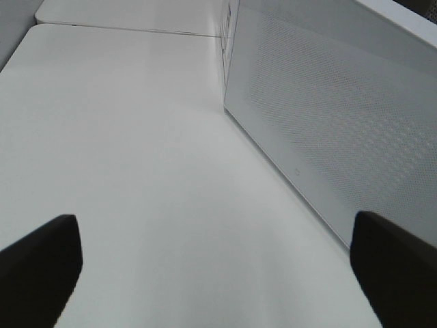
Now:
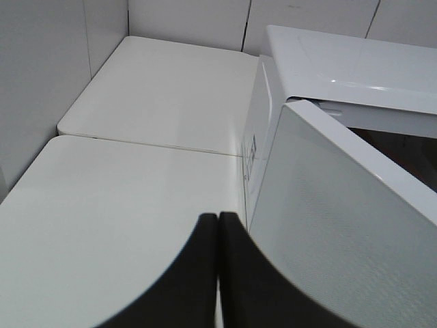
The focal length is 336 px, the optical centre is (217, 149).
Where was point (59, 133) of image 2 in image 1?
[38, 22]
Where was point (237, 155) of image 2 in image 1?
[216, 36]
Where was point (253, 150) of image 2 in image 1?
[229, 17]
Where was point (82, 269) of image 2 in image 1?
[80, 128]
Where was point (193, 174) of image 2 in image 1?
[174, 53]
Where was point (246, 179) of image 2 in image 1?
[224, 50]
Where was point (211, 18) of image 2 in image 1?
out of view
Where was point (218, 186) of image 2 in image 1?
[198, 62]
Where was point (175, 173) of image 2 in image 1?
[157, 53]
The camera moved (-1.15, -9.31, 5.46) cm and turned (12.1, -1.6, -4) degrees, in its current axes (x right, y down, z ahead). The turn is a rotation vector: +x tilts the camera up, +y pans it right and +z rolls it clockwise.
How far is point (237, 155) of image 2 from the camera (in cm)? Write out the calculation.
In image 1: (216, 36)
Lens distortion: small
With the camera's turn undone = (216, 36) rotated by (-12.1, 1.6, 4) degrees = (230, 111)
Parallax in y = 111 - 155 = -44 px
Pixels from centre = 111 - 149 = -38 px
Depth = (focal length · move down - pixels from centre · move ahead) / parallax = (336 · (-9.31) - (-38) · 5.46) / (-44) = (-3128.16 - (-207.48)) / (-44) = -2920.68 / (-44) = 66.4 cm
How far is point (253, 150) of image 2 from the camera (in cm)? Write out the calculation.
In image 1: (229, 17)
Lens distortion: small
With the camera's turn undone = (229, 17) rotated by (-12.1, 1.6, 4) degrees = (244, 95)
Parallax in y = 95 - 150 = -55 px
Pixels from centre = 95 - 149 = -54 px
Depth = (focal length · move down - pixels from centre · move ahead) / parallax = (336 · (-9.31) - (-54) · 5.46) / (-55) = (-3128.16 - (-294.84)) / (-55) = -2833.32 / (-55) = 51.5 cm
